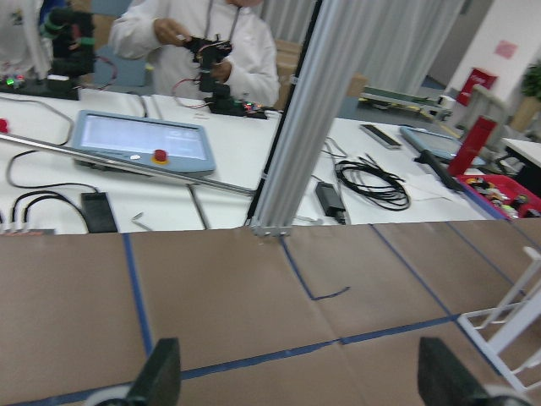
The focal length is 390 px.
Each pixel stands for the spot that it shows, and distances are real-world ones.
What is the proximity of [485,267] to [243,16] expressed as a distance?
47.54 inches

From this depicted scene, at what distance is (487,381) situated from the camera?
56.6cm

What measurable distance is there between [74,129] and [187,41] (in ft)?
1.702

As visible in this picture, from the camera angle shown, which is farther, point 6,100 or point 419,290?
point 6,100

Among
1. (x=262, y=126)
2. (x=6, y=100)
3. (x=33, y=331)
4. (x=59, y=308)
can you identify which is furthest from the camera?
(x=262, y=126)

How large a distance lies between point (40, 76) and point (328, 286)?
0.912 meters

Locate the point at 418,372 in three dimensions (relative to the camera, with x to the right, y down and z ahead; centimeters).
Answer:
(5.4, 6.3, 14.6)

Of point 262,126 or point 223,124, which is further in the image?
point 262,126

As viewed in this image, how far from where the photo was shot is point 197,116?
3.754 ft

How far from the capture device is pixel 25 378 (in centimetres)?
38.4

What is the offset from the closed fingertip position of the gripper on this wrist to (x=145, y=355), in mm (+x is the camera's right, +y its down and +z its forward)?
(-155, 113, 281)

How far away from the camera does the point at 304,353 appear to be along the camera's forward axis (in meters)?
0.509

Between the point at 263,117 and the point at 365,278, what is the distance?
0.762 metres

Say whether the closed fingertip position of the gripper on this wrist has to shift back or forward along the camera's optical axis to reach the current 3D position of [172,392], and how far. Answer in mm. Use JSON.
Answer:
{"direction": "back", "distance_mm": 27}

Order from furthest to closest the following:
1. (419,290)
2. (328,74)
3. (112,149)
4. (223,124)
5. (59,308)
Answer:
(223,124) > (112,149) > (419,290) > (328,74) > (59,308)

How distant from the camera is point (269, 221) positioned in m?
0.641

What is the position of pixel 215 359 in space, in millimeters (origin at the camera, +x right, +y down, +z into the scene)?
(-68, 183, 464)

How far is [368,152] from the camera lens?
52.27 inches

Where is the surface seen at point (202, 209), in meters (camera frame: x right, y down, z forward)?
(-0.143, 0.010, 0.801)

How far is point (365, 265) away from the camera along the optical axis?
69.9 cm

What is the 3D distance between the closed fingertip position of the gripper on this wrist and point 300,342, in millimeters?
383

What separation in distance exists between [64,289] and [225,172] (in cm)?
52.1

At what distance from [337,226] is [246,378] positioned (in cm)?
38.4

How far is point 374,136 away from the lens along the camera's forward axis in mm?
1453

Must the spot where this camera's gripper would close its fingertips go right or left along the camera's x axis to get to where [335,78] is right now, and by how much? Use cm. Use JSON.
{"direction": "right", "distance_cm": 7.0}

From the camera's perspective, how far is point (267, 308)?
0.549 metres

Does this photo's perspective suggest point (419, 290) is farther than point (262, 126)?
No
